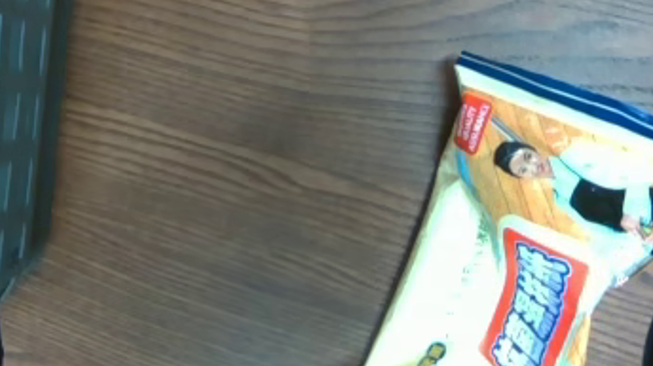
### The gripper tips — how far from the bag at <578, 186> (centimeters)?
23.5 cm

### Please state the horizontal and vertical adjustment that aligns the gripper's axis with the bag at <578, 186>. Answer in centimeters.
12.7 cm to the right / 8.7 cm down

